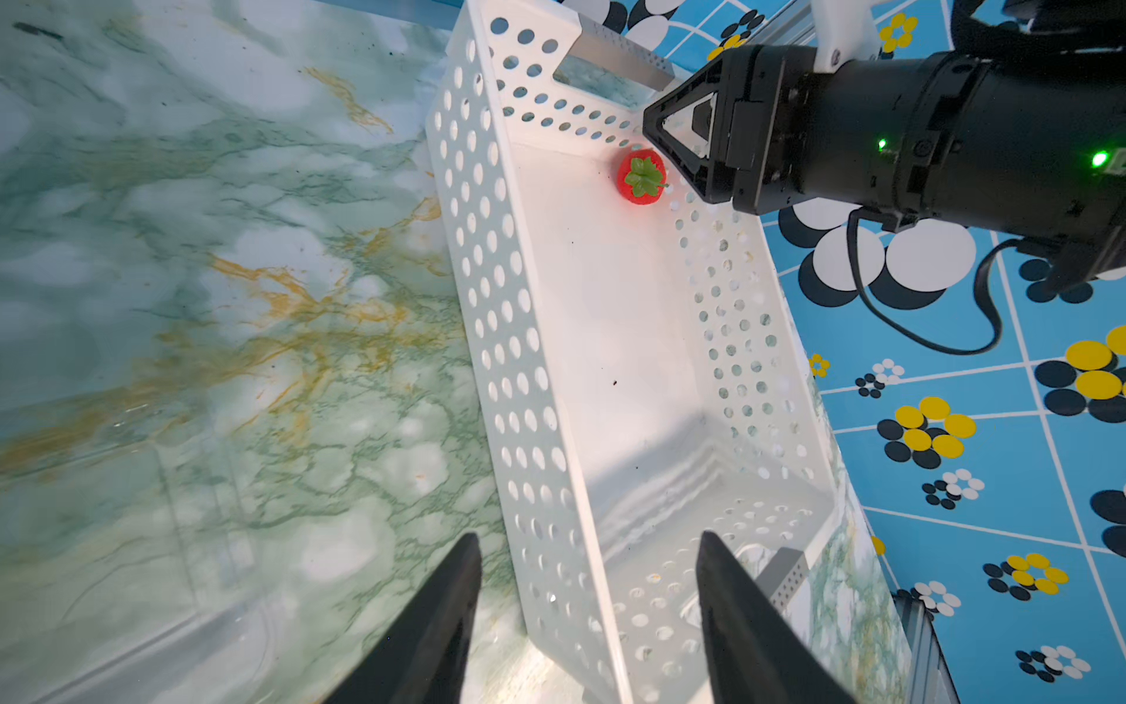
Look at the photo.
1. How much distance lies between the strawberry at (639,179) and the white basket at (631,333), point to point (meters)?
My estimate is 0.11 m.
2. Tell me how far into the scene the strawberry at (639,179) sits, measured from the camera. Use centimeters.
Maybe 31 cm.
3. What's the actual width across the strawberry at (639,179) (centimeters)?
4 cm
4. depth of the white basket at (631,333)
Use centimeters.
Approximately 29 cm.
